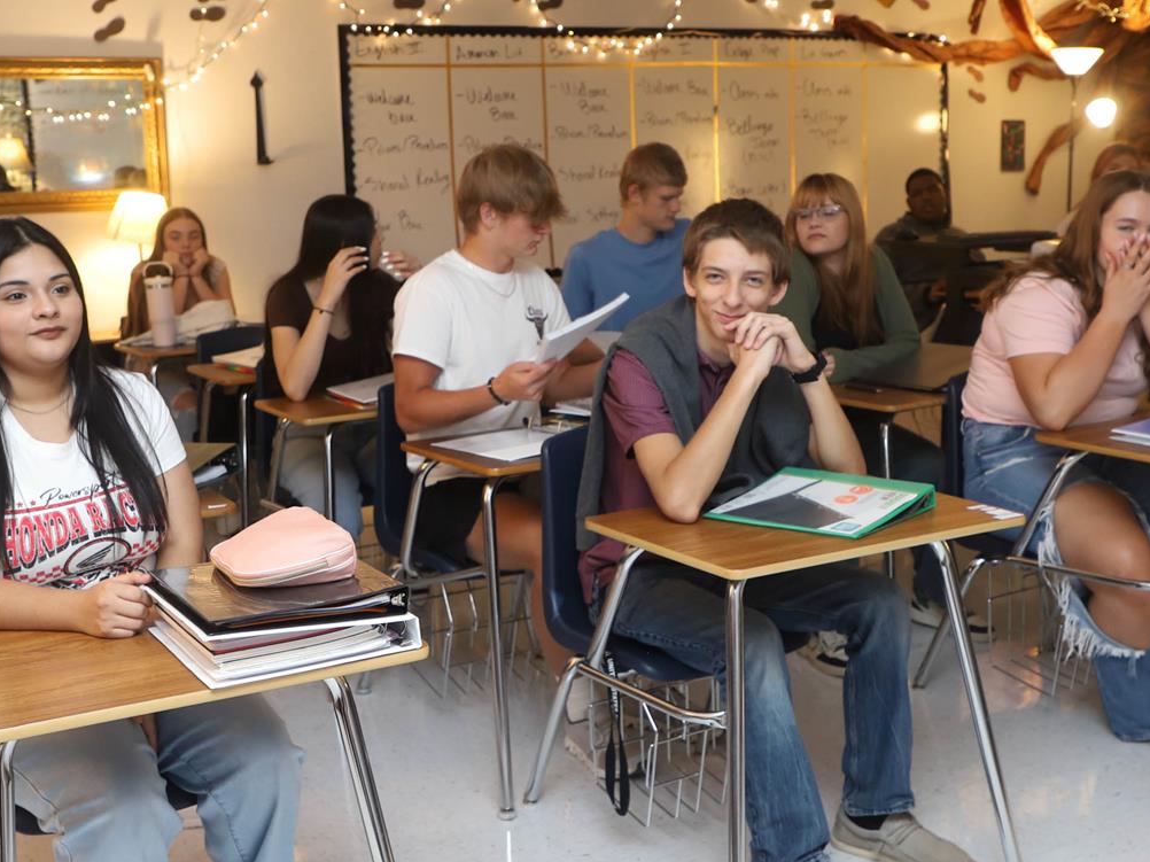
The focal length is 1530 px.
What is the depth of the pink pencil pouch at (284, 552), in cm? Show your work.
Edges: (209, 556), (355, 544)
True size ~ 17.6 cm
Apparent size = sqrt((355 - 209)**2 + (556 - 544)**2) = 146 px
Depth = focal length * true size / apparent size = 1530 * 17.6 / 146 = 184.4 cm
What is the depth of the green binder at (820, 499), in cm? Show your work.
Edges: (705, 515), (935, 493)
True size ~ 36.1 cm
Apparent size = sqrt((935 - 705)**2 + (515 - 493)**2) = 231 px
Depth = focal length * true size / apparent size = 1530 * 36.1 / 231 = 239.1 cm
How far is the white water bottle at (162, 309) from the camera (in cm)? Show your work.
Edges: (156, 260), (163, 348)
True size ~ 29.7 cm
Apparent size = sqrt((163 - 156)**2 + (348 - 260)**2) = 88 px
Depth = focal length * true size / apparent size = 1530 * 29.7 / 88 = 516.4 cm
